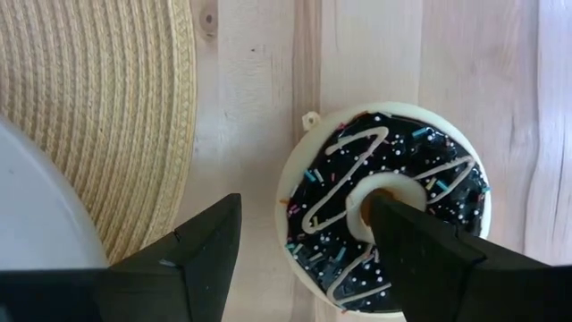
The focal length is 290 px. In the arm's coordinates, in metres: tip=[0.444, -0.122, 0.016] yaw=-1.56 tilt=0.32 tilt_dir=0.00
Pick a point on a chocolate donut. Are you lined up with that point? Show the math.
Chocolate donut: pixel (344, 170)
Spot straight below the gripper: (312, 210)
Error right in the picture: about 0.010 m
Error up in the picture: about 0.016 m
Picture right, in the arm's axes = (cos(yaw), sin(yaw)) = (cos(-1.56), sin(-1.56)) = (0.011, -1.000)
Picture up, in the arm's axes = (-sin(yaw), cos(yaw)) = (1.000, 0.011)
Move = error right * picture right + error up * picture up = 0.010 * (0.011, -1.000) + 0.016 * (1.000, 0.011) = (0.016, -0.010) m
New position = tip + move = (0.444, -0.122) + (0.016, -0.010) = (0.460, -0.132) m
Distance to move = sqrt(0.016^2 + (-0.010)^2) = 0.019 m
Lined up (within 0.02 m)? 0.019 < 0.02, so yes
